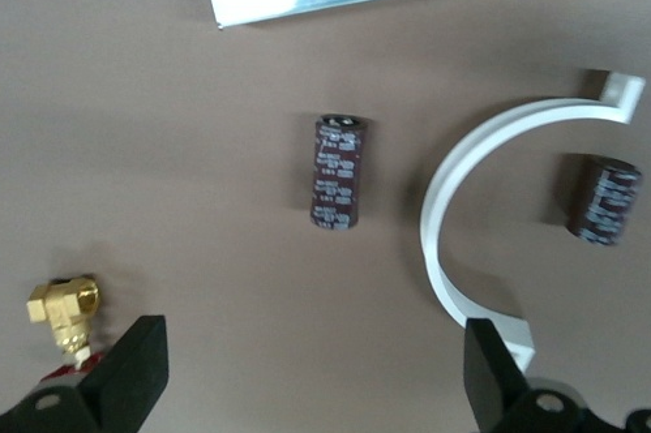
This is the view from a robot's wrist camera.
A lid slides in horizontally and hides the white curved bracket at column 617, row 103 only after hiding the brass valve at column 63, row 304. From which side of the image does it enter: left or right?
Left
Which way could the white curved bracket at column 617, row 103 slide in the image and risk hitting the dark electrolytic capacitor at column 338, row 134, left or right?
Left
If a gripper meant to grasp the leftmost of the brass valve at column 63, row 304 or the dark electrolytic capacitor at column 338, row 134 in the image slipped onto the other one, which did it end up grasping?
The dark electrolytic capacitor
